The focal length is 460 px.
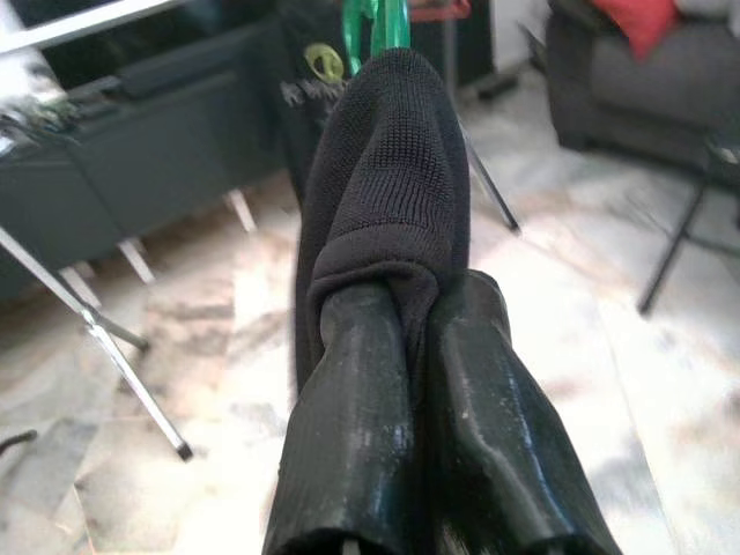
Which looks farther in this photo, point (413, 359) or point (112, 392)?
point (112, 392)

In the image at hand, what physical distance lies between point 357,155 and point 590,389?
928 millimetres

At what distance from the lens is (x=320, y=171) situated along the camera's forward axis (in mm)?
113

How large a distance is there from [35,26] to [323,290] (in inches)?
61.77

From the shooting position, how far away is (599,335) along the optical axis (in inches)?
38.45

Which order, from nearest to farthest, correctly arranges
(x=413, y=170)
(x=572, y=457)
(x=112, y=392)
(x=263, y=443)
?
(x=572, y=457), (x=413, y=170), (x=263, y=443), (x=112, y=392)

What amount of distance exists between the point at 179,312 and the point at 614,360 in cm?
115.1

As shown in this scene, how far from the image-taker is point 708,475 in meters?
0.74

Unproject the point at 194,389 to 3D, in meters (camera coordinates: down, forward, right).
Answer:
(0.264, 1.122, -0.427)

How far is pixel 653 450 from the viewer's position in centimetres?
78.7

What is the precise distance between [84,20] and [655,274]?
1.28 metres

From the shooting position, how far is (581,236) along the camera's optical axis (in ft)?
4.04

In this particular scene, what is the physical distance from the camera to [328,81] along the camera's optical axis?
93.9 centimetres

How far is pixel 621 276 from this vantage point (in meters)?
1.09

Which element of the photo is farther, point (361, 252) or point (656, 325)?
point (656, 325)

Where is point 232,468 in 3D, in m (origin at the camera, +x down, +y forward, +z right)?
(0.379, 0.928, -0.277)

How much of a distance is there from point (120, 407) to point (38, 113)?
0.80 metres

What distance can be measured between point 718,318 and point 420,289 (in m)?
1.12

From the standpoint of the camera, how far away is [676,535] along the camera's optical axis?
68.9cm

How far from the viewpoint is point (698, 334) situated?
0.93 metres

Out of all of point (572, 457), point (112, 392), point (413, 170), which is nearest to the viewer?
point (572, 457)

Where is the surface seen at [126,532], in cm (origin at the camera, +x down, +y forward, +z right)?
(47.7, 87.2, -46.3)

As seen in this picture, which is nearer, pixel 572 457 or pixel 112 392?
pixel 572 457
